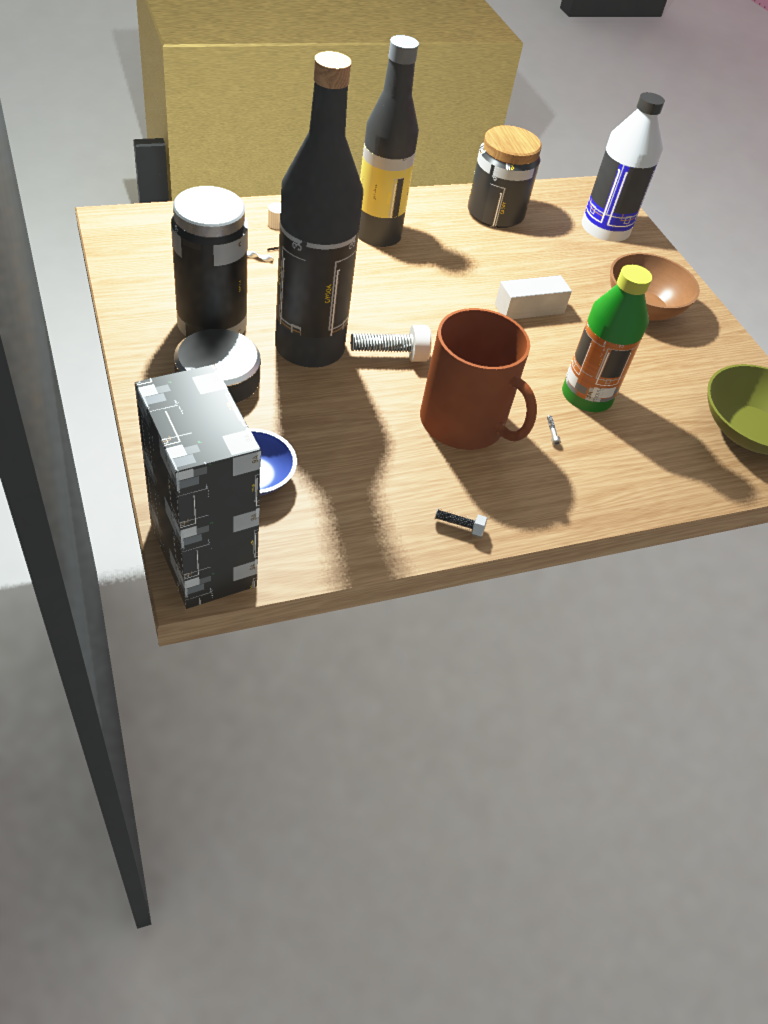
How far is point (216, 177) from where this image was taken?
217.5 centimetres

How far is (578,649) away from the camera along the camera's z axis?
5.417 ft

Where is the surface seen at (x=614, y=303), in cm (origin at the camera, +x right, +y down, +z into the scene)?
(22.4, -20.2, 86.3)

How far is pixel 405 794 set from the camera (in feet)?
4.694

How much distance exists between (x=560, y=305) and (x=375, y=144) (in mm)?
280

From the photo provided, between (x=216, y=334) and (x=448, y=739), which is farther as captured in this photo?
(x=448, y=739)

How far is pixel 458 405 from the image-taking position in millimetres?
849

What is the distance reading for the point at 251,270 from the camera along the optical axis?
3.392ft

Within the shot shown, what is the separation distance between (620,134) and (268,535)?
68.7 centimetres

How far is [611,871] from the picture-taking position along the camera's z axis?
1.393 metres

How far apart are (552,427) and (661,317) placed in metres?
0.240

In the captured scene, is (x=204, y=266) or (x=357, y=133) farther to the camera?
(x=357, y=133)

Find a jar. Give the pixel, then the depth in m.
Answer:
(210, 260), 0.856 m

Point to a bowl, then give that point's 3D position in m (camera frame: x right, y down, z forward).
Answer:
[663,284], at (0.344, -0.280, 1.096)

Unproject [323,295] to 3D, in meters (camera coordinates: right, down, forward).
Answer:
(-0.059, -0.212, 0.870)

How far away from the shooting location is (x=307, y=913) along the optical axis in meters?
1.297

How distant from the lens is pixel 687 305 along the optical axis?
1.030 m

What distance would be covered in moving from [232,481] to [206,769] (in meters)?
0.907

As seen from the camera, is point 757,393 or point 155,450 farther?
point 757,393
